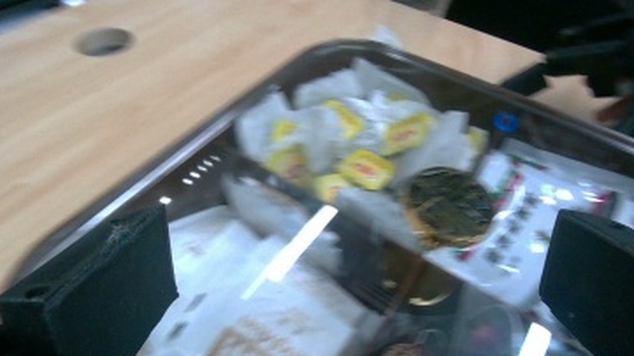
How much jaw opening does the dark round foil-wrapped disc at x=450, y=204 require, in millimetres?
32 mm

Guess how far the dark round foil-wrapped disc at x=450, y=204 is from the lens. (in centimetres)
13.3 cm

